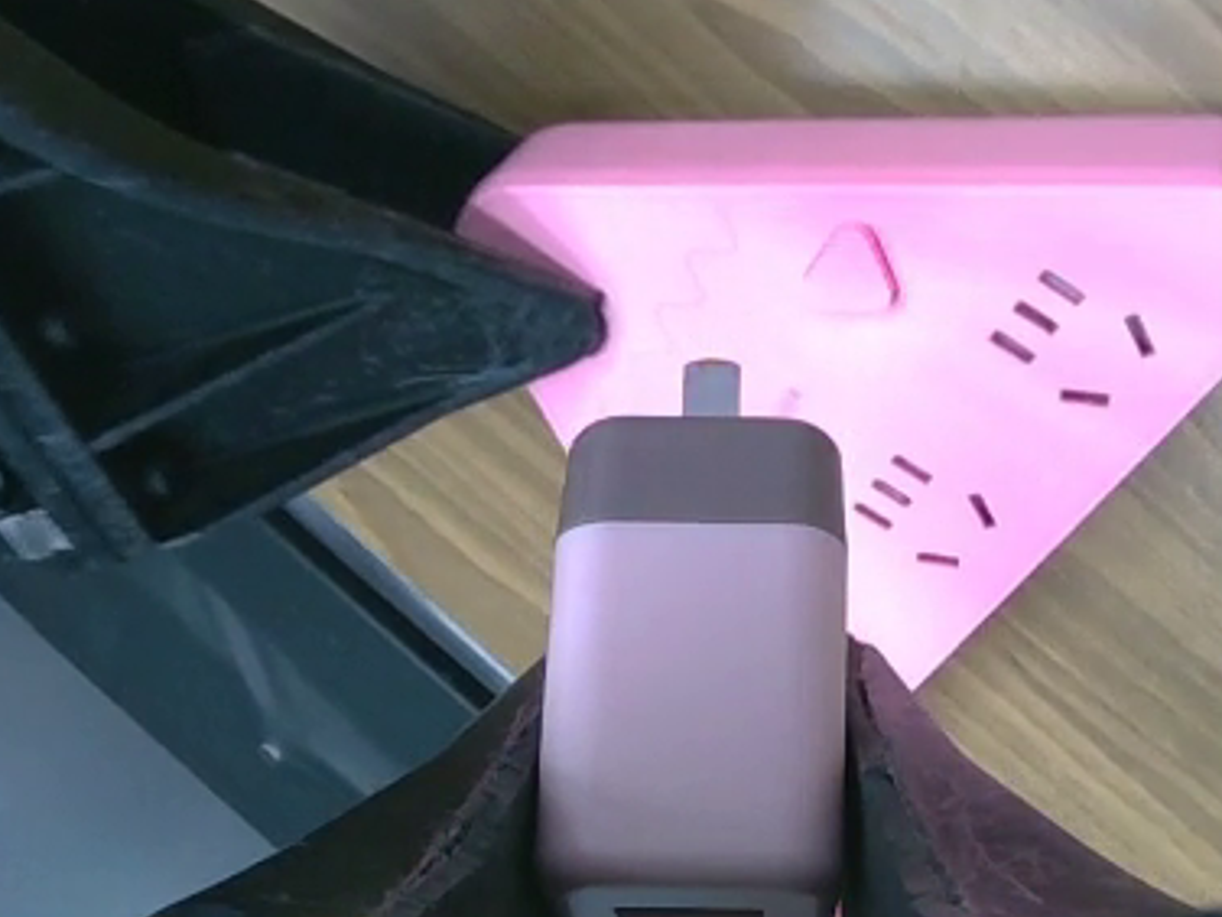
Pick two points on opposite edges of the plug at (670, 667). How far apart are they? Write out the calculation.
Physical size ~ 2.6 cm
Endpoints: (546, 664), (842, 673)
Size in the image = sqrt((842 - 546)**2 + (673 - 664)**2) = 296 px
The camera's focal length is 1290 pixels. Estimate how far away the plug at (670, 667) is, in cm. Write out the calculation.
Depth = focal length * physical size / size in the image = 1290 * 2.6 / 296 = 11.3 cm
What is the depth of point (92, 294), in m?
0.18
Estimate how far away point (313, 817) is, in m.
0.42
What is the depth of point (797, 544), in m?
0.12
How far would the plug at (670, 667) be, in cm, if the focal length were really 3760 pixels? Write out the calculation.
Depth = focal length * physical size / size in the image = 3760 * 2.6 / 296 = 33.0 cm
